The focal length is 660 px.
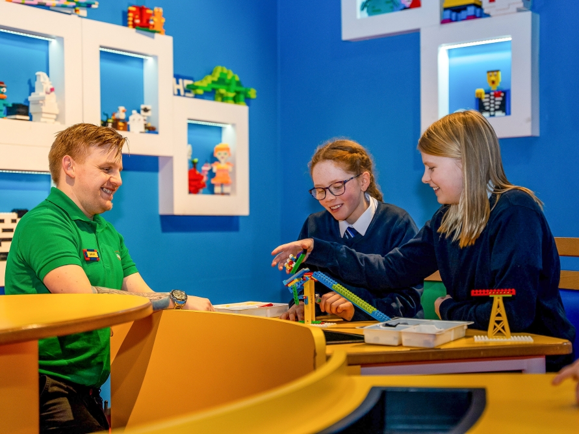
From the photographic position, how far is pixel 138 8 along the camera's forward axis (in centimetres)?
343

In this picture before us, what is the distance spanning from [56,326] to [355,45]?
3.23 meters

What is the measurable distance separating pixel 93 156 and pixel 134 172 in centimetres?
135

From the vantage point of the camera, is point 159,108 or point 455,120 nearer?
point 455,120

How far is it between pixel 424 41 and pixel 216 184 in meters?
1.43

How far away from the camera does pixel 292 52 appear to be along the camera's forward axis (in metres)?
4.45

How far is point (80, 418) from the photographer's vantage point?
1.87m

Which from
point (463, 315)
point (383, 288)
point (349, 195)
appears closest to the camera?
point (463, 315)

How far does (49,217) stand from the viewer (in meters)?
2.03

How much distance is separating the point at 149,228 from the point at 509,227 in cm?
233

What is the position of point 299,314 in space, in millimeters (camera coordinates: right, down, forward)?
(33, 329, 2223)

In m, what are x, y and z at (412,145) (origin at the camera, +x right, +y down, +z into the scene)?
(0.71, -0.41, 3.84)

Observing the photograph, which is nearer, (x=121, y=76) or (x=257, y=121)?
(x=121, y=76)

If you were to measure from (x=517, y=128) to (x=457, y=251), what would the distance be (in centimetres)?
155

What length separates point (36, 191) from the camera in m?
3.13

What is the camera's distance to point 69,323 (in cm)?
129

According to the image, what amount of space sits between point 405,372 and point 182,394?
0.52 metres

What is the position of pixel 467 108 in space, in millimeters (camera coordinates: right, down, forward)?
(961, -587, 3581)

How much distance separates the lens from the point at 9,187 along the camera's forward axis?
3.02 metres

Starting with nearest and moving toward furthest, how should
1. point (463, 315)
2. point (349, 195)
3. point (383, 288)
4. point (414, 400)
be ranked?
point (414, 400), point (463, 315), point (383, 288), point (349, 195)

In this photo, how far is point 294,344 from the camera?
1193mm

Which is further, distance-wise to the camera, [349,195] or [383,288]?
[349,195]

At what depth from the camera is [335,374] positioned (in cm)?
91
